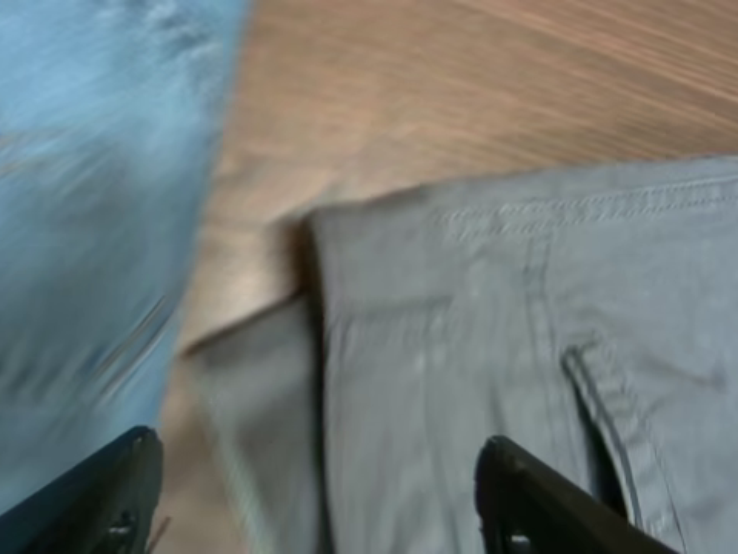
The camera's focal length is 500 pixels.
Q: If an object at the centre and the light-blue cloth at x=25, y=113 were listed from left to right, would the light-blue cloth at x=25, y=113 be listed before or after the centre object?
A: before
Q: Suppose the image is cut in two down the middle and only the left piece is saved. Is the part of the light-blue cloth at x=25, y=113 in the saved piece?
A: yes
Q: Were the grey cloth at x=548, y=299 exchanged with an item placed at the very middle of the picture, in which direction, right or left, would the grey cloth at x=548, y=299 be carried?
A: left
